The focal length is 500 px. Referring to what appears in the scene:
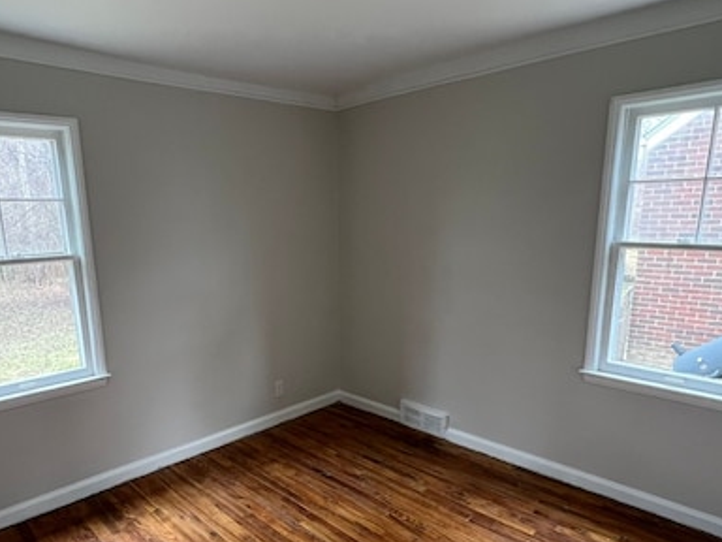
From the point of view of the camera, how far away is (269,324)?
12.1ft

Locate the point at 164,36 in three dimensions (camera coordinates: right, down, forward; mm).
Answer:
(-975, -1130, 2512)

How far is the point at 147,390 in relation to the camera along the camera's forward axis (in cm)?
295

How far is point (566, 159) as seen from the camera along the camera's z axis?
114 inches

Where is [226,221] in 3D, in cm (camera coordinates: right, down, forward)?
(-91, -32, 334)

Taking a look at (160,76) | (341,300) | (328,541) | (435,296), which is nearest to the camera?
(328,541)

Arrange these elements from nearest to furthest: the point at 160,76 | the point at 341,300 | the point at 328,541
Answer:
the point at 328,541 → the point at 160,76 → the point at 341,300

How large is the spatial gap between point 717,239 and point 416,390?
6.46 feet

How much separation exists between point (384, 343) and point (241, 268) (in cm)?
124

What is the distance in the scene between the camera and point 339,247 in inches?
163

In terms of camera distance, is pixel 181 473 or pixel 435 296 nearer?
pixel 181 473

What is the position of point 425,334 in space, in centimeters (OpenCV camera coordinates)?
(44, 46, 359)

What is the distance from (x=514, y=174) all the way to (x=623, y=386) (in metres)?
1.31

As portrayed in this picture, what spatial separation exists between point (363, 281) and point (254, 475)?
168cm

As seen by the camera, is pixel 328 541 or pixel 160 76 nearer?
pixel 328 541

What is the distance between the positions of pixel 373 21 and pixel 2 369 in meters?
2.52

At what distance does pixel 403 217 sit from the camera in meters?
3.65

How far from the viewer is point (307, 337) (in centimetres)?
398

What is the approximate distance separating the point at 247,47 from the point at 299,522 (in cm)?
253

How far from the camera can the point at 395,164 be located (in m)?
3.67

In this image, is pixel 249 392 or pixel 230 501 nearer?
pixel 230 501

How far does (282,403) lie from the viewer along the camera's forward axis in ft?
12.6

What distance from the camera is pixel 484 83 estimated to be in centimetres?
318
